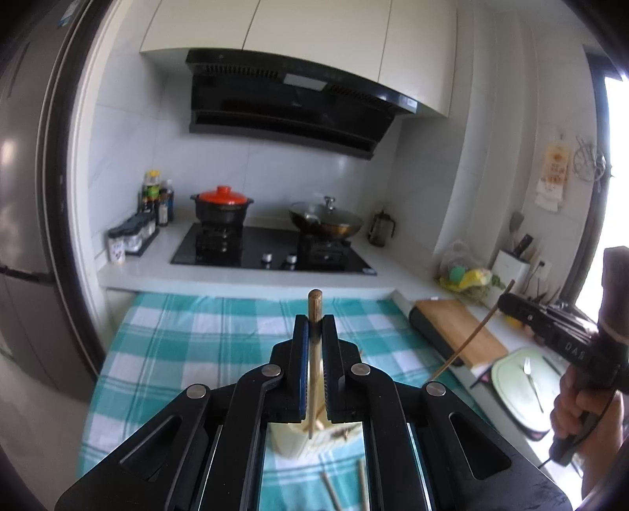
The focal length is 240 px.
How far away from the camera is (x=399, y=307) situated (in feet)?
2.647

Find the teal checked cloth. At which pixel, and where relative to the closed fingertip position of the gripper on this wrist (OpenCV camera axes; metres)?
(197, 346), offset (-0.268, 0.165, 0.363)

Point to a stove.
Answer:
(271, 252)

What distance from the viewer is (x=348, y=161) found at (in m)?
1.183

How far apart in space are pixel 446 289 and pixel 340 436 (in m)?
0.821

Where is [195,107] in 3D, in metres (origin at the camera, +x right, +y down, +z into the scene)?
(-0.475, -0.619, 0.762)

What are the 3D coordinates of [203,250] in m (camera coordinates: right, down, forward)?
(-0.389, -0.034, 0.805)

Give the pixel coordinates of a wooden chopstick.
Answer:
(315, 303)

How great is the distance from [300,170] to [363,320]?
0.785m

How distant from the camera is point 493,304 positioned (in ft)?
2.639

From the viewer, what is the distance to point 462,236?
3.125ft

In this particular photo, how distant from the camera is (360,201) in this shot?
4.229 ft

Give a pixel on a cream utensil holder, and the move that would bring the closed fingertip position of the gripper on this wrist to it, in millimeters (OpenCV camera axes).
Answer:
[291,442], offset (-30, 230, 148)

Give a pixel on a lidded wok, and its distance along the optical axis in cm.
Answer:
[326, 220], 87.4 cm

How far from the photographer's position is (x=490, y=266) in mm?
845

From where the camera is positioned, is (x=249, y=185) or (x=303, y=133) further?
(x=249, y=185)

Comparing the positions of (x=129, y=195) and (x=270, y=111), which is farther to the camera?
(x=270, y=111)

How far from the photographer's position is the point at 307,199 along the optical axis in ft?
3.992

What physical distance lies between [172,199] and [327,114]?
802mm

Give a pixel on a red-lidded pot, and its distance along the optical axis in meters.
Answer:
(222, 206), 0.790 meters

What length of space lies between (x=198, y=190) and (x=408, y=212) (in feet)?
3.372

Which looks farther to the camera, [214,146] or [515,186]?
[214,146]

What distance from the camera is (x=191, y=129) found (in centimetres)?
84.4
